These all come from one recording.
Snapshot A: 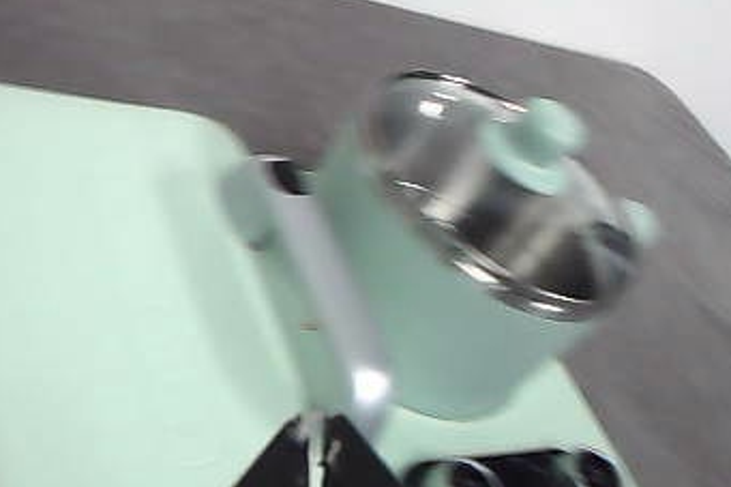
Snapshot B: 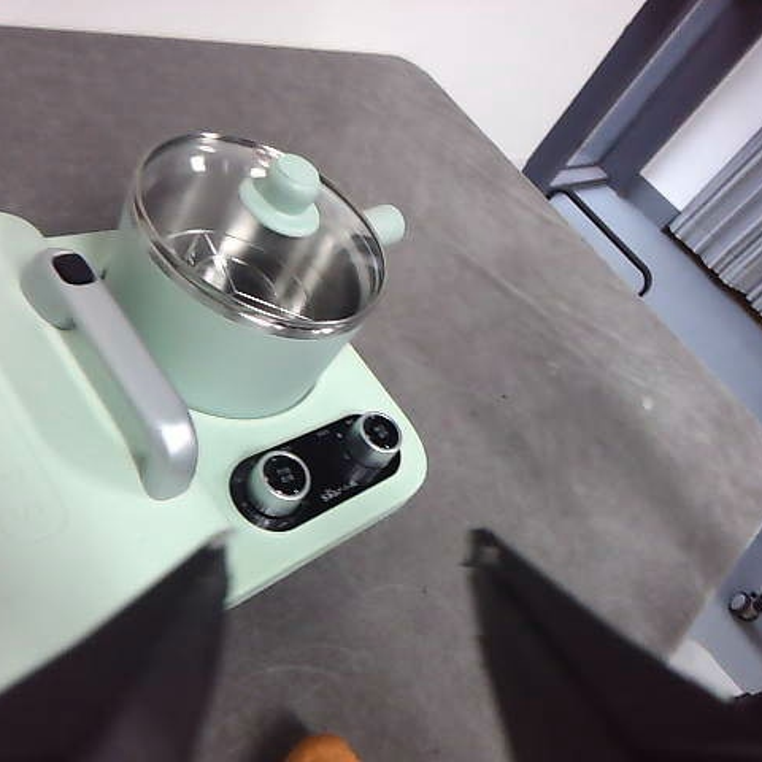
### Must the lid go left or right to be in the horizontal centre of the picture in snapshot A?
left

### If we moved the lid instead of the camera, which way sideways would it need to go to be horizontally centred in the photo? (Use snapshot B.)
right

